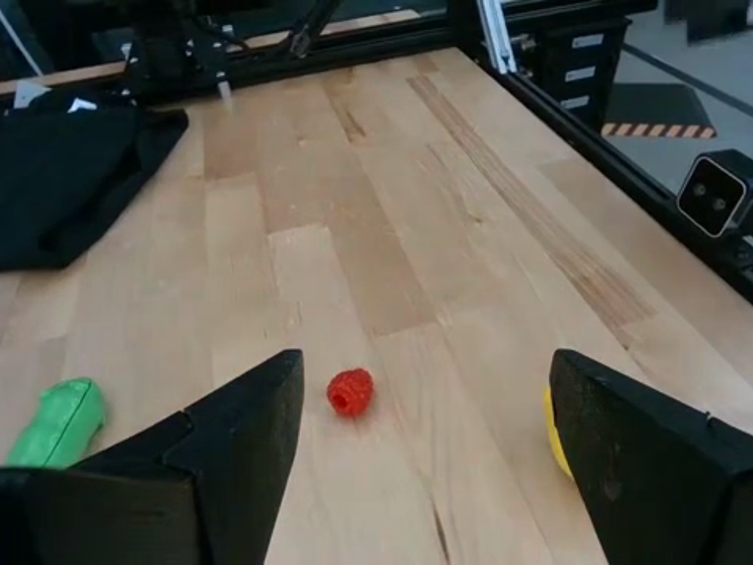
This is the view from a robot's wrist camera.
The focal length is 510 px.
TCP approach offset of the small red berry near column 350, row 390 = 13.6 cm
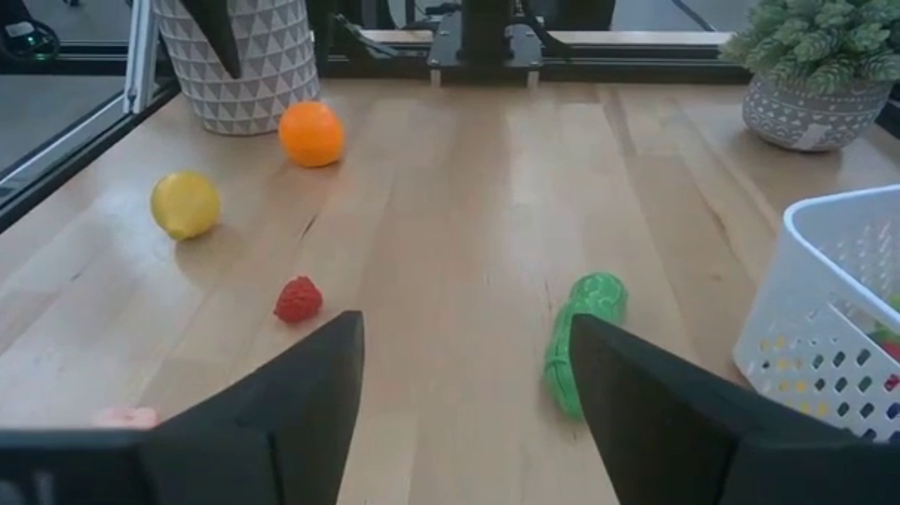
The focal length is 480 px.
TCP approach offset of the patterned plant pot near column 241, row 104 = 36.5 cm
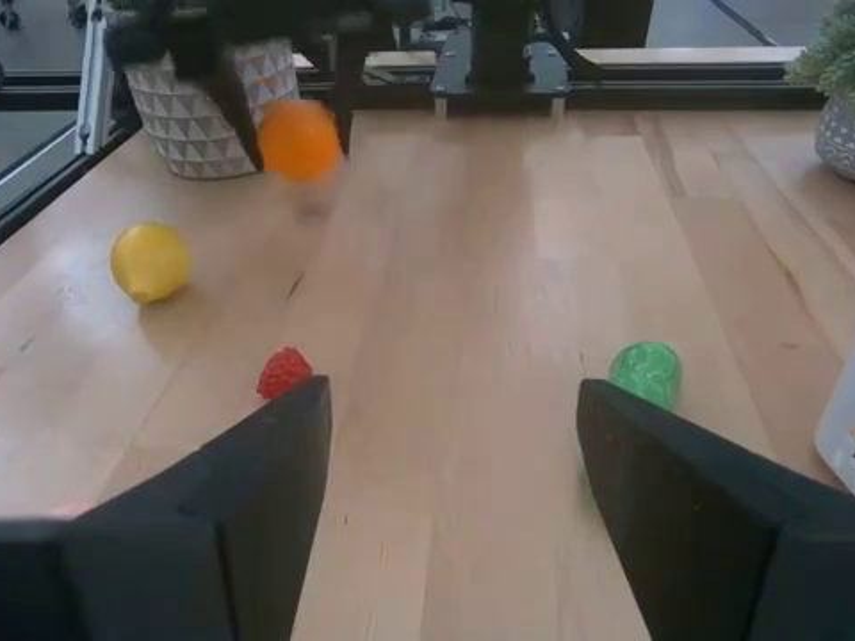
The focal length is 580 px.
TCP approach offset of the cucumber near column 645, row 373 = 12.8 cm
